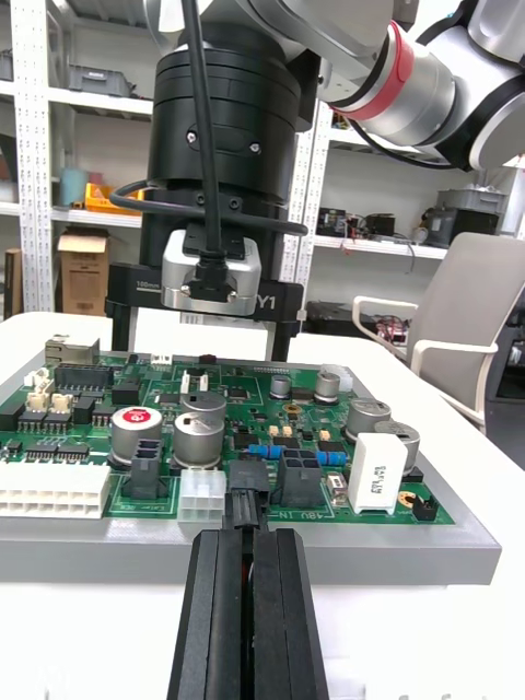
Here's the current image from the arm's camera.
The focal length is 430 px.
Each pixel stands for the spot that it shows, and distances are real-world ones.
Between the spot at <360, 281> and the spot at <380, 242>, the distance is 0.5 m.
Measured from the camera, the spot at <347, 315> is 2.9 m away.
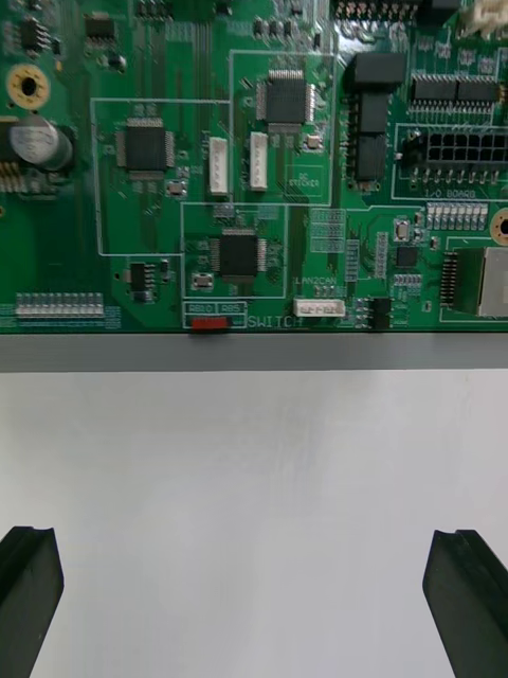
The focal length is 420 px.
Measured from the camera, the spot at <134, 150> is 0.1 m away.
